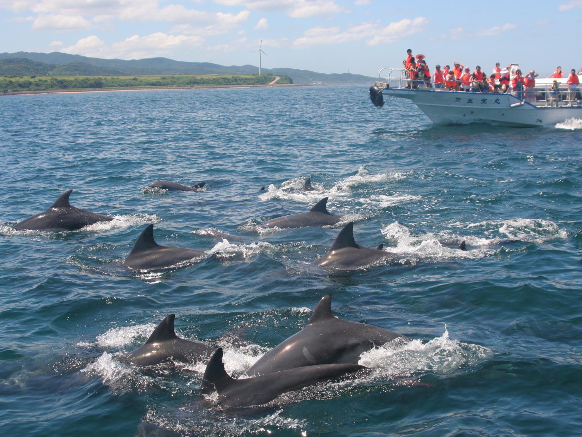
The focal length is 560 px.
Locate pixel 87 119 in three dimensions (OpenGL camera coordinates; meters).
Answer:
(-22.97, 11.21, -63.97)

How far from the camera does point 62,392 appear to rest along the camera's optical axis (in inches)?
312

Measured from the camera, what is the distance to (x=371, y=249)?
12.6m

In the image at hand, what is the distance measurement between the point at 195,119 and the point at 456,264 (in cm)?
5209

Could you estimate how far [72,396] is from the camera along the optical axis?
779 cm

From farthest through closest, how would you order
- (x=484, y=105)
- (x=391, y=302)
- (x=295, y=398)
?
1. (x=484, y=105)
2. (x=391, y=302)
3. (x=295, y=398)

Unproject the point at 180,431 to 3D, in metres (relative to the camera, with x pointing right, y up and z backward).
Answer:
(-1.31, -2.50, -6.64)

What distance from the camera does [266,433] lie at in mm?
6568

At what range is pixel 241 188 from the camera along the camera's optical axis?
897 inches

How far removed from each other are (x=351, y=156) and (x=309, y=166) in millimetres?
3294

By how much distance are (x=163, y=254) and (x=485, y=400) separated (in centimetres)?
819

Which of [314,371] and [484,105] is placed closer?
[314,371]

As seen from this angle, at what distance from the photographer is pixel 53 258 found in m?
14.0

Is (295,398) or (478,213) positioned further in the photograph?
(478,213)

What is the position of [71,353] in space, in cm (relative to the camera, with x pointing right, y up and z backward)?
(-352, -217, -906)

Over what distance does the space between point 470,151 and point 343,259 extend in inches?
759

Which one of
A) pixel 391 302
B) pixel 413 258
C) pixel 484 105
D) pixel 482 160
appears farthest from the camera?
pixel 484 105

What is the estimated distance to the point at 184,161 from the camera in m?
30.7

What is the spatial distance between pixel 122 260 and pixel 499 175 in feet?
52.2

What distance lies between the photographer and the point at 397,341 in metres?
8.49

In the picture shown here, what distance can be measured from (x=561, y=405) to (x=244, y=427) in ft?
13.2

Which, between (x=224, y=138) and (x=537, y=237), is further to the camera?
(x=224, y=138)

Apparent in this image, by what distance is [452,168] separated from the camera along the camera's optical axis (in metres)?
24.8
